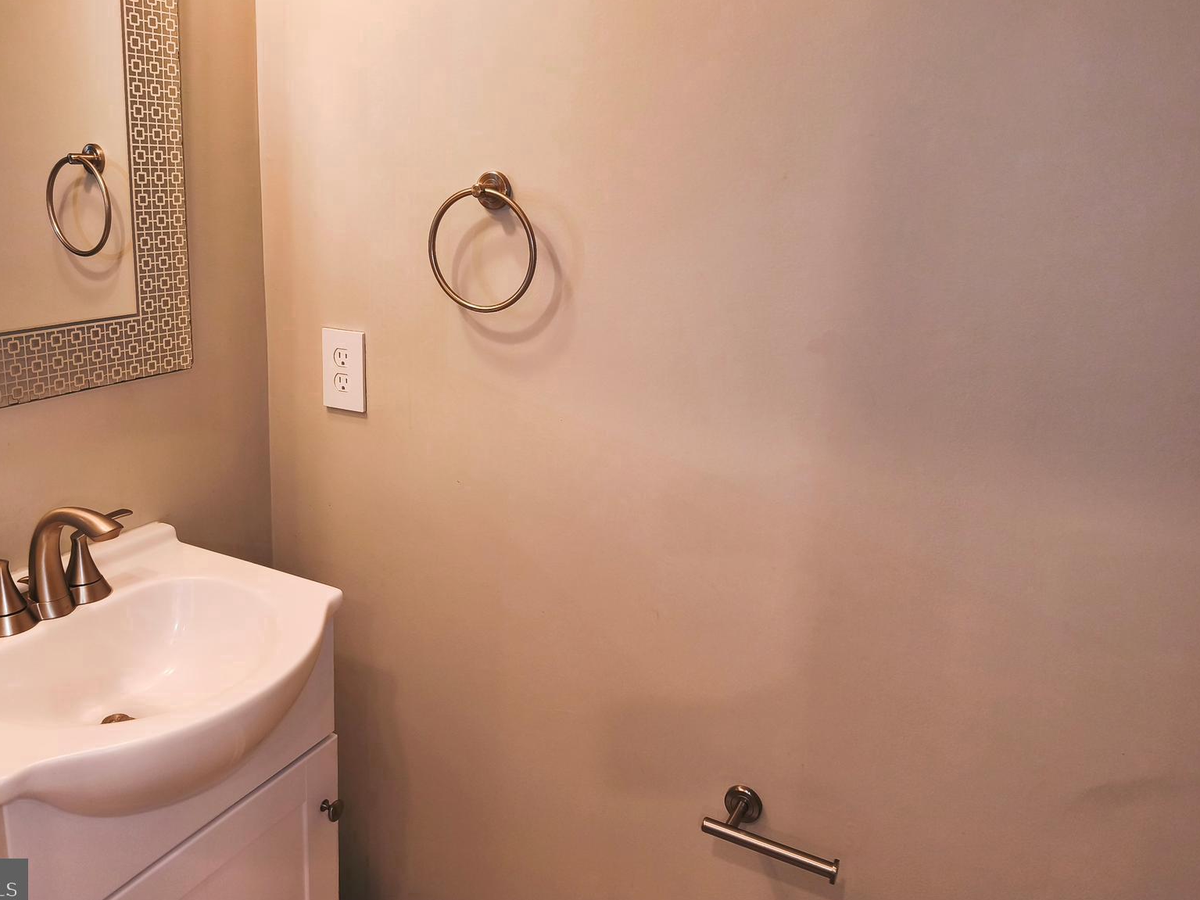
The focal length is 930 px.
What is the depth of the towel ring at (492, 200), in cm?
125.7
